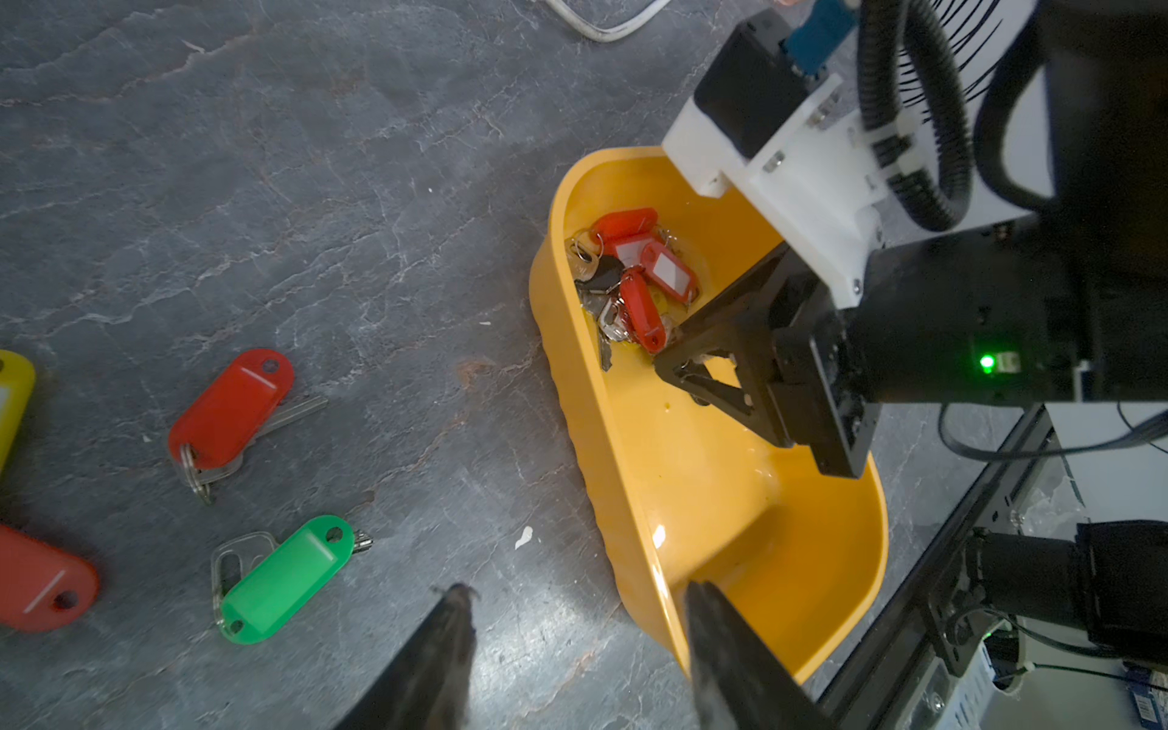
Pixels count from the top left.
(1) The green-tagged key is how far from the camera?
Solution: 15.6 cm
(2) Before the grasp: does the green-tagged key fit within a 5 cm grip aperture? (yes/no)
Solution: yes
